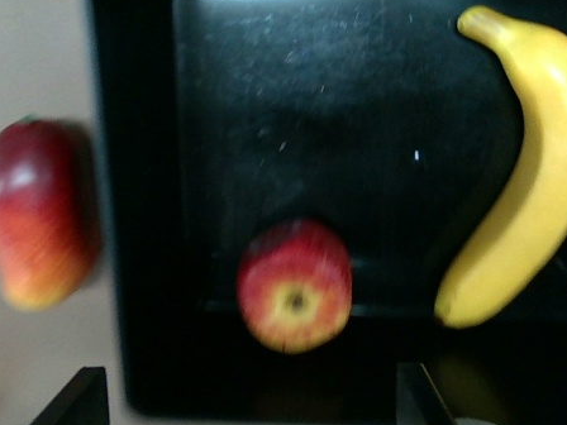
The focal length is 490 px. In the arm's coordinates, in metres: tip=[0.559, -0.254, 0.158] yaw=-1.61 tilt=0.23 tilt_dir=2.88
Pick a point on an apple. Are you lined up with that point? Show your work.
Apple: pixel (295, 273)
Going straight down, the gripper lands at: (278, 230)
Error right in the image ≈ 0.010 m
Error up in the image ≈ -0.015 m
Image right, in the arm's axes = (cos(yaw), sin(yaw)) = (cos(-1.61), sin(-1.61)) = (-0.039, -0.999)
Image up, in the arm's axes = (-sin(yaw), cos(yaw)) = (0.999, -0.039)
Move = error right × image right + error up × image up = 0.010 × (-0.039, -0.999) + (-0.015) × (0.999, -0.039) = (-0.015, -0.009) m
Target = tip + move = (0.559, -0.254) + (-0.015, -0.009) = (0.544, -0.263) m
Length of the move = √((-0.015)² + (-0.009)²) = 0.017 m
Lined up (within 0.02 m)? 0.017 < 0.02, so yes
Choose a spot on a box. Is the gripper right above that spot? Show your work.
Box: pixel (289, 73)
Going straight down, the gripper lands at: (278, 230)
Error right in the image ≈ 0.006 m
Error up in the image ≈ 0.085 m
Image right, in the arm's axes = (cos(yaw), sin(yaw)) = (cos(-1.61), sin(-1.61)) = (-0.039, -0.999)
Image up, in the arm's axes = (-sin(yaw), cos(yaw)) = (0.999, -0.039)
Move = error right × image right + error up × image up = 0.006 × (-0.039, -0.999) + 0.085 × (0.999, -0.039) = (0.085, -0.009) m
Target = tip + move = (0.559, -0.254) + (0.085, -0.009) = (0.644, -0.263) m
Length of the move = √(0.085² + (-0.009)²) = 0.085 m
Lined up (within 0.02 m)? 0.085 ≥ 0.02, so no
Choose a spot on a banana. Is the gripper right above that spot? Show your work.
Banana: pixel (519, 234)
Going straight down, the gripper lands at: (278, 230)
Error right in the image ≈ 0.136 m
Error up in the image ≈ -0.002 m
Image right, in the arm's axes = (cos(yaw), sin(yaw)) = (cos(-1.61), sin(-1.61)) = (-0.039, -0.999)
Image up, in the arm's axes = (-sin(yaw), cos(yaw)) = (0.999, -0.039)
Move = error right × image right + error up × image up = 0.136 × (-0.039, -0.999) + (-0.002) × (0.999, -0.039) = (-0.007, -0.136) m
Target = tip + move = (0.559, -0.254) + (-0.007, -0.136) = (0.552, -0.390) m
Length of the move = √((-0.007)² + (-0.136)²) = 0.136 m
Lined up (within 0.02 m)? 0.136 ≥ 0.02, so no
